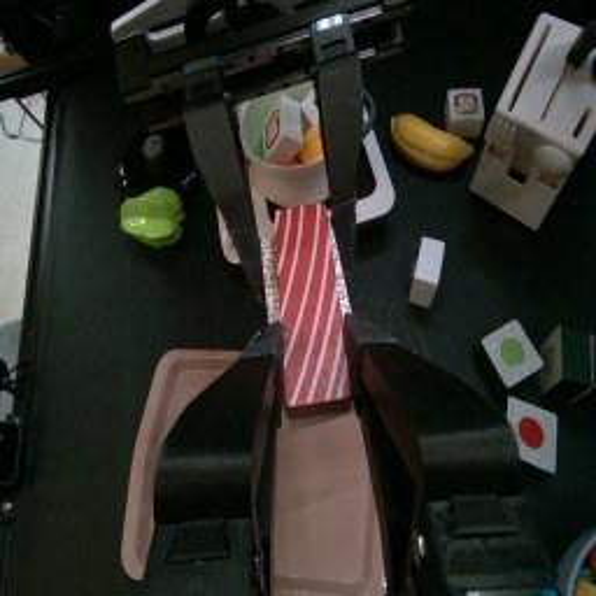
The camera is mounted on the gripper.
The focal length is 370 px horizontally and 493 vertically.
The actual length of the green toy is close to 7.5 centimeters.
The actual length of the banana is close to 9.4 centimeters.
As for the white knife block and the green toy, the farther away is the green toy.
